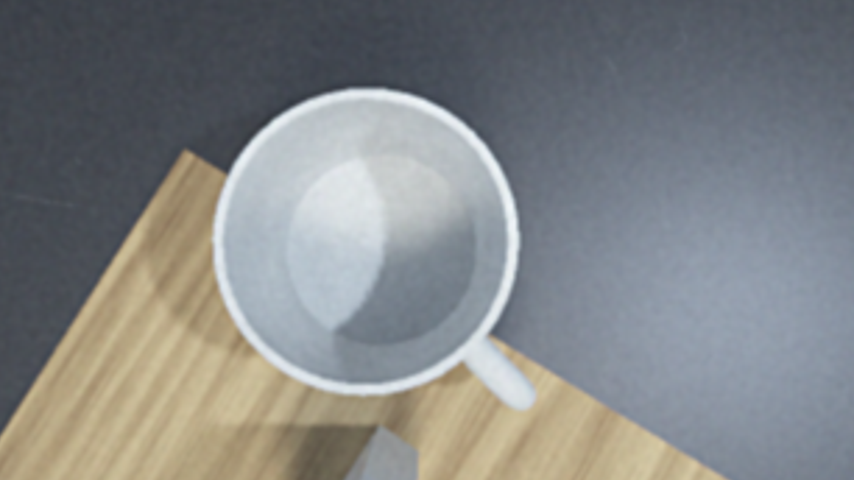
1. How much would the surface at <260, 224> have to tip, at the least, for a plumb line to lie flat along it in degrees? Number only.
4
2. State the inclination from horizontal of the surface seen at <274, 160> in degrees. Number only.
88
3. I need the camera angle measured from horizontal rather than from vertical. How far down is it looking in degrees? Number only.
87
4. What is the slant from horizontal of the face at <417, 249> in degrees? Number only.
0
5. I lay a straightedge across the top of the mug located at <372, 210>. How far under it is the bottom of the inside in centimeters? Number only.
7.4
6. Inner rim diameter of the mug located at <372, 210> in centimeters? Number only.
8.2
